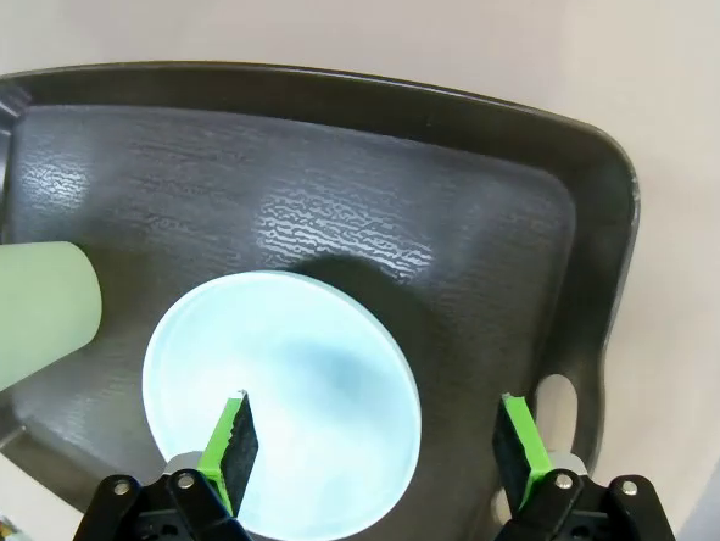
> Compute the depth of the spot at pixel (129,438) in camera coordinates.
23.6 cm
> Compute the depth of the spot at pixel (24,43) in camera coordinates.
22.5 cm
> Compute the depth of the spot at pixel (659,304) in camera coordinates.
17.3 cm
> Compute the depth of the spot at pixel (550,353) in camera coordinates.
18.1 cm
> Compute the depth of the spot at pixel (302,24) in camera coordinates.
18.8 cm
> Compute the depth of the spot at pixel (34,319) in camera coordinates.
17.1 cm
